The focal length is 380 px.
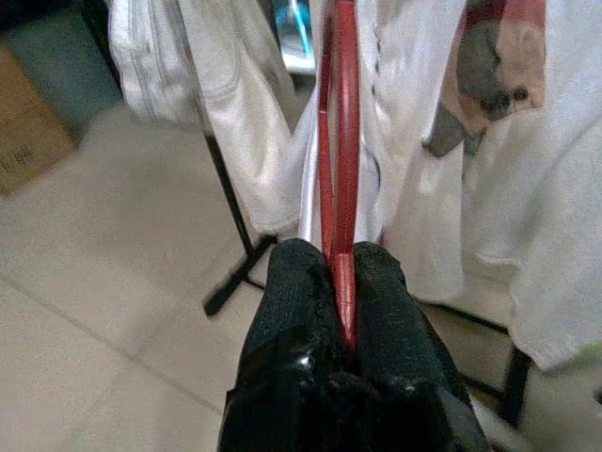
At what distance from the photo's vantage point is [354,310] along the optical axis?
0.230 feet

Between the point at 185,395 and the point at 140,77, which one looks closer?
the point at 140,77

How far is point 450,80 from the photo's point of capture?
0.316 m

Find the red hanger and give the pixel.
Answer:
(340,132)

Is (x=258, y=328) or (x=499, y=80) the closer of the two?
(x=258, y=328)

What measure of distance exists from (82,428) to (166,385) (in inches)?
7.09

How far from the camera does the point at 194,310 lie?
0.921 meters

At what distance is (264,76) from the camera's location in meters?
0.436

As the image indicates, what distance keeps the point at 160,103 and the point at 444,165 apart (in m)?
0.366

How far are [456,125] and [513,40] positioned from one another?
8.2 cm

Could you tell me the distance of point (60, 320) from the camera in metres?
0.979

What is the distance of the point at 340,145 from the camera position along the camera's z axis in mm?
72

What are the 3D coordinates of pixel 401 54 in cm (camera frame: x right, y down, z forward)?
(9.2, -15.0, 34.6)

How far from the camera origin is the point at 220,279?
97.3 centimetres

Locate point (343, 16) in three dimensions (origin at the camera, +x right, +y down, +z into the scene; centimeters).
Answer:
(0.9, -4.1, 7.6)

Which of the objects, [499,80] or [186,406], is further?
[186,406]

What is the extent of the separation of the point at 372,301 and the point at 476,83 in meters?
0.290

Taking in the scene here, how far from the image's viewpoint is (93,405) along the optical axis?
81.2 cm
